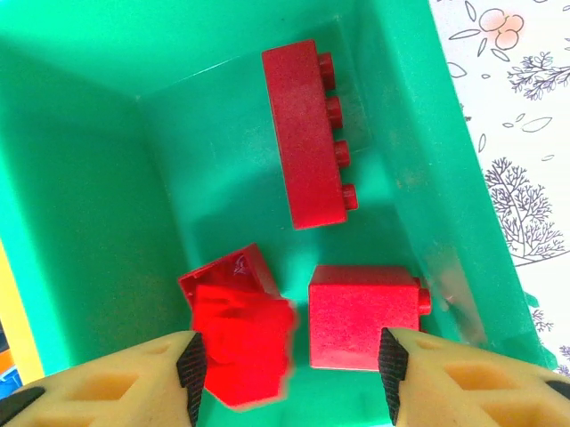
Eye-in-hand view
What is the depth value of the spot at pixel (486, 199)?
1. 15.2 cm
2. 7.1 cm
Answer:
2. 7.1 cm
What is the depth value of the spot at pixel (484, 28)?
1. 26.6 cm
2. 13.8 cm
Answer:
2. 13.8 cm
What is the depth value of the spot at pixel (11, 244)?
1. 2.1 cm
2. 4.4 cm
3. 9.2 cm
Answer:
3. 9.2 cm
